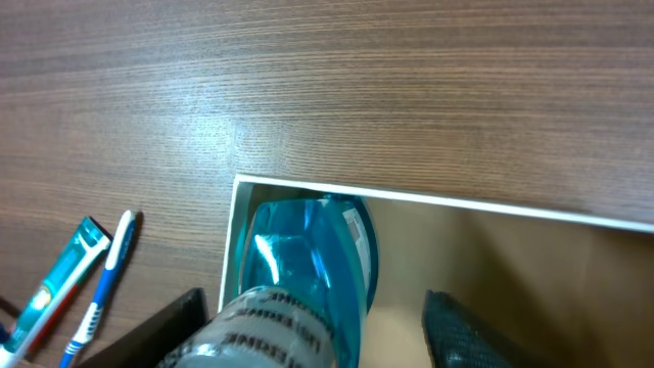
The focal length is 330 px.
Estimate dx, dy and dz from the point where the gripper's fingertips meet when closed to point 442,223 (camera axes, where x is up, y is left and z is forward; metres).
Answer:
(0.009, -0.077, 0.119)

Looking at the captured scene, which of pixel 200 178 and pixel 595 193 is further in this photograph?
pixel 200 178

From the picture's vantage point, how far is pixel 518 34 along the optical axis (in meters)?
0.207

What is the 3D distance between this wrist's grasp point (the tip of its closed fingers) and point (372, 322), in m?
0.144

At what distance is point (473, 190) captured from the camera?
0.212 metres

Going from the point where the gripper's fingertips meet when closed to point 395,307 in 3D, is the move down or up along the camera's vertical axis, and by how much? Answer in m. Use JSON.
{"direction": "down", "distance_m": 0.047}

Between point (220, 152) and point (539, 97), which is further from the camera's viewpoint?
point (220, 152)

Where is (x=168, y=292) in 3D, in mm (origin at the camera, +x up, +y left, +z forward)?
(-86, 121, 257)

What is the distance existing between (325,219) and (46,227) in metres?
0.294

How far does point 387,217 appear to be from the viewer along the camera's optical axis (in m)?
0.221

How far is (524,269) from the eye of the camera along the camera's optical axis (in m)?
0.204

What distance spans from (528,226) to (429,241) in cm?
6.0

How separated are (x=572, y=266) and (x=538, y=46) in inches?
5.38

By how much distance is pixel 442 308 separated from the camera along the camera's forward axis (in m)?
0.087

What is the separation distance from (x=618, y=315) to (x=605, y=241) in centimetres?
4.4

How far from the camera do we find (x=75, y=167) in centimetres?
27.7

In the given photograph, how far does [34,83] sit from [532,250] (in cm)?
41.2

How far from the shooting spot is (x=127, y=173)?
26.6cm

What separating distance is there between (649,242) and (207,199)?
28.4 cm

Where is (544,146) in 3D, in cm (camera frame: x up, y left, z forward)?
(2.3, -13.7, 20.4)

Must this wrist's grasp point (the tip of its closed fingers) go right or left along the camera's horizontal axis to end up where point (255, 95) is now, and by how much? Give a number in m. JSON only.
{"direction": "left", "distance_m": 0.050}

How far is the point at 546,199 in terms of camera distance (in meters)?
0.203

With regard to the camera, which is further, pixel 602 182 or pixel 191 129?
pixel 191 129

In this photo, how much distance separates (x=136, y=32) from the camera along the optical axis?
0.266 m

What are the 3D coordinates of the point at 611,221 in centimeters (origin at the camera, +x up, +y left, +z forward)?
(-2.3, -17.0, 19.4)
